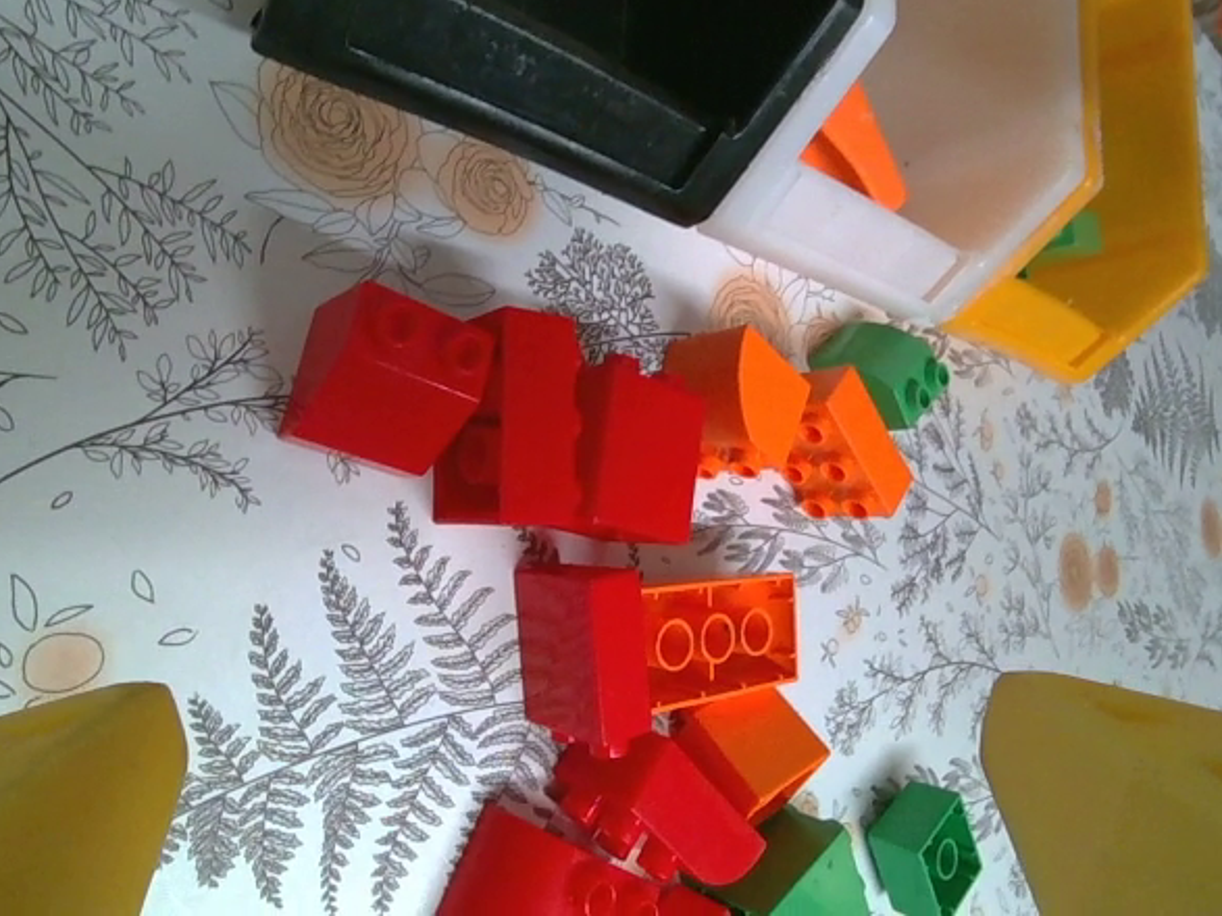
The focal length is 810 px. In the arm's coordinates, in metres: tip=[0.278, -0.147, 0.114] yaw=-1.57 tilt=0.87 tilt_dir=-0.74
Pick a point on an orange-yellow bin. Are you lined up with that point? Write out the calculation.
Orange-yellow bin: at (1143, 167)
Where the gripper would land if lowered straight down: (287, 637)
Error right in the picture ≈ 0.337 m
Error up in the picture ≈ 0.172 m
Picture right, in the arm's axes = (cos(yaw), sin(yaw)) = (cos(-1.57), sin(-1.57)) = (0.001, -1.000)
Picture up, in the arm's axes = (-sin(yaw), cos(yaw)) = (1.000, 0.001)
Move = error right × picture right + error up × picture up = 0.337 × (0.001, -1.000) + 0.172 × (1.000, 0.001) = (0.172, -0.337) m
Target = tip + move = (0.278, -0.147) + (0.172, -0.337) = (0.450, -0.484) m
Distance to move = √(0.172² + (-0.337)²) = 0.378 m
Lined up (within 0.02 m)? 0.378 ≥ 0.02, so no
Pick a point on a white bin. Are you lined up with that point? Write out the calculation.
White bin: at (977, 105)
Where the gripper would land if lowered straight down: (287, 637)
Error right in the picture ≈ 0.216 m
Error up in the picture ≈ 0.167 m
Picture right, in the arm's axes = (cos(yaw), sin(yaw)) = (cos(-1.57), sin(-1.57)) = (0.001, -1.000)
Picture up, in the arm's axes = (-sin(yaw), cos(yaw)) = (1.000, 0.001)
Move = error right × picture right + error up × picture up = 0.216 × (0.001, -1.000) + 0.167 × (1.000, 0.001) = (0.167, -0.216) m
Target = tip + move = (0.278, -0.147) + (0.167, -0.216) = (0.445, -0.363) m
Distance to move = √(0.167² + (-0.216)²) = 0.273 m
Lined up (within 0.02 m)? 0.273 ≥ 0.02, so no
